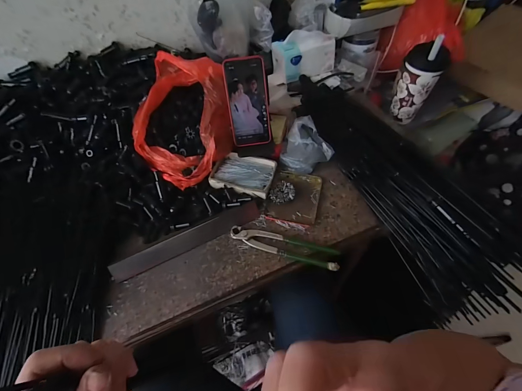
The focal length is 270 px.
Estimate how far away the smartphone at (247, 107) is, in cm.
52.2
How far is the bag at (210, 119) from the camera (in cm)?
54.8
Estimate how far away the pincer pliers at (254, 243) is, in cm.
48.5
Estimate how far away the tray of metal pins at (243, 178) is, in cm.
56.0
